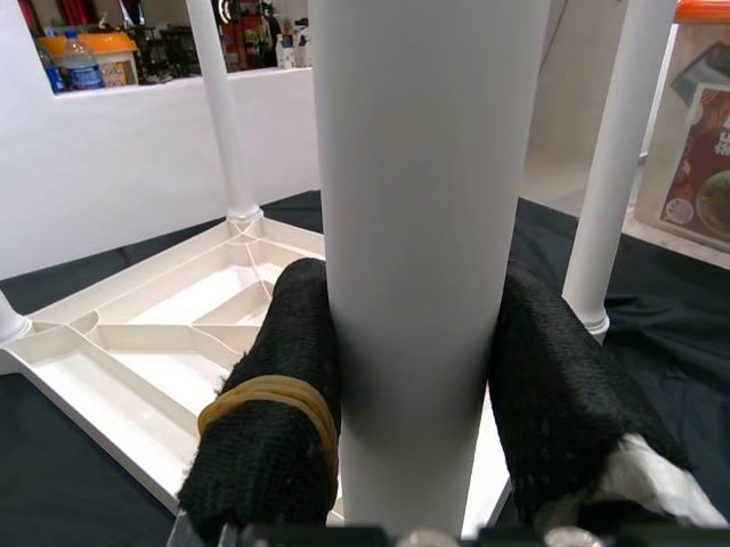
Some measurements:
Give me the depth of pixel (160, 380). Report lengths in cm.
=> Pixel (160, 380) sits about 39 centimetres away.
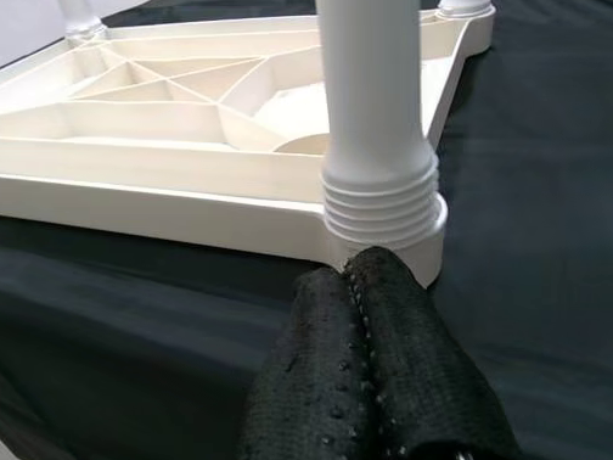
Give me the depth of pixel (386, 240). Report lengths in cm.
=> Pixel (386, 240) sits about 16 centimetres away.
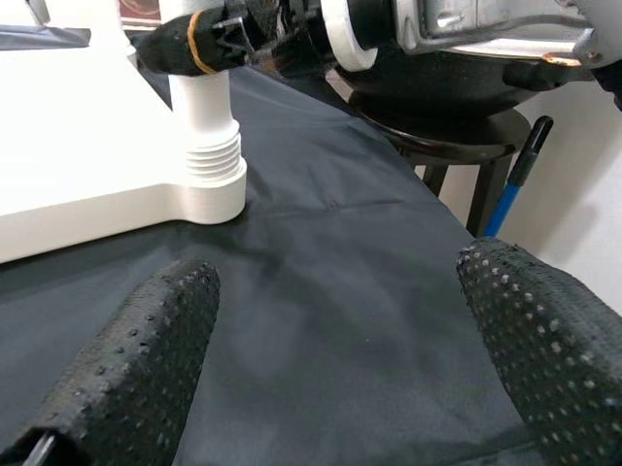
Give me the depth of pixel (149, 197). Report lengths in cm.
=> Pixel (149, 197) sits about 28 centimetres away.
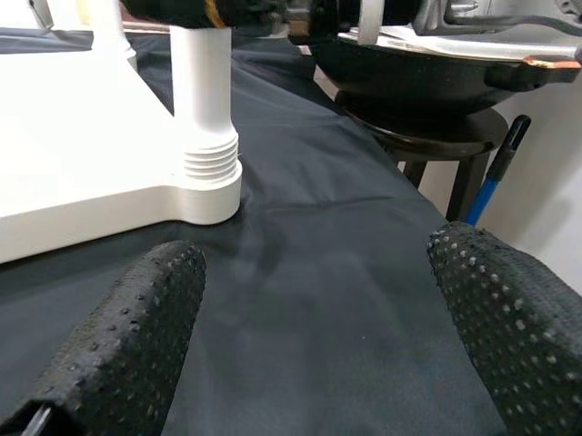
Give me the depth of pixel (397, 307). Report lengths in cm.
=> Pixel (397, 307) sits about 25 centimetres away.
